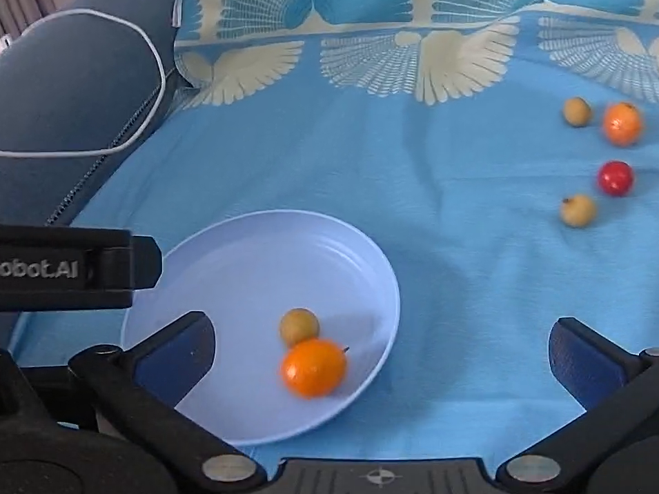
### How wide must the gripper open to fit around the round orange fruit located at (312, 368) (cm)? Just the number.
3.9

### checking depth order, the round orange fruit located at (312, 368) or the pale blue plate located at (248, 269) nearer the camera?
round orange fruit

